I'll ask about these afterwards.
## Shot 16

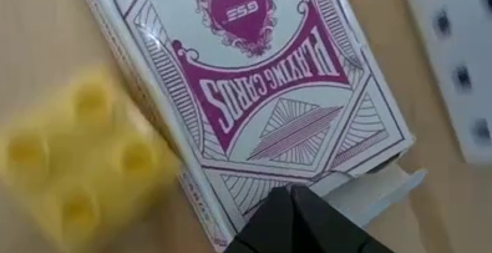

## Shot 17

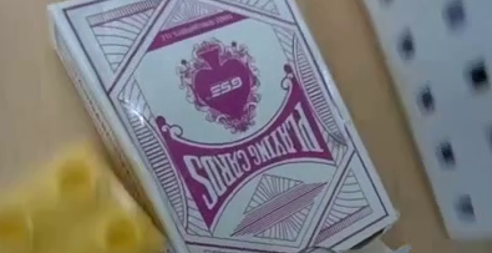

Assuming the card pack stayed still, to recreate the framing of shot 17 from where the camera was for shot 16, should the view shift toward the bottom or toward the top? toward the top
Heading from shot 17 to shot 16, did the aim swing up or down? down
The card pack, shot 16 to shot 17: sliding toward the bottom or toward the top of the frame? toward the bottom
